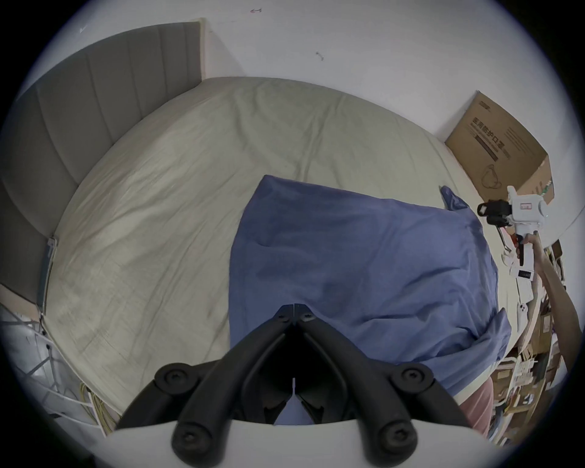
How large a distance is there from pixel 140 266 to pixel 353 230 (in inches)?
11.13

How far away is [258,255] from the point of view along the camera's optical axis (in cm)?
19.2

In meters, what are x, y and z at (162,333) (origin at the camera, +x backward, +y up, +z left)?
(-0.129, -0.104, 0.136)

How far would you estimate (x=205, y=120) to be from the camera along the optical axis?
1.064 feet

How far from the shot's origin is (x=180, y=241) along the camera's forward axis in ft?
0.60

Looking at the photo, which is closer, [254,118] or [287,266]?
[287,266]

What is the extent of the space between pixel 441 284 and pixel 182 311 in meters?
0.37

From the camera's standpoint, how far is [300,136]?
32.9cm

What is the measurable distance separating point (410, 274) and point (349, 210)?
133 millimetres

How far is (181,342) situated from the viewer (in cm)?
13.1

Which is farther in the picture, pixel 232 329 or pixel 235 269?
pixel 235 269

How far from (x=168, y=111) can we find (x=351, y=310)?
66.9cm

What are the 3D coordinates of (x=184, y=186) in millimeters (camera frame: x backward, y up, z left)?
(-222, 73, 164)

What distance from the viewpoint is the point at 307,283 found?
0.19 meters

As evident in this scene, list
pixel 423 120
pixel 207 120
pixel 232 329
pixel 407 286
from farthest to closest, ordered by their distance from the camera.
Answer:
pixel 423 120
pixel 207 120
pixel 407 286
pixel 232 329

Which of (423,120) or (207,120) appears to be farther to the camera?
(423,120)

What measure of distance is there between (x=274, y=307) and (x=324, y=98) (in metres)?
0.71

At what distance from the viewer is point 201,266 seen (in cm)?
17.4

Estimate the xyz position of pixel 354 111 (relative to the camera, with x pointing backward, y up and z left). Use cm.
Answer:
(-50.1, 45.0, -22.5)

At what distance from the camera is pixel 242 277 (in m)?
0.18

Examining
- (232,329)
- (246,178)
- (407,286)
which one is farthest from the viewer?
(246,178)

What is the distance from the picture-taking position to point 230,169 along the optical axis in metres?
0.25

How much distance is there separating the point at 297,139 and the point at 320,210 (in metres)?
0.18
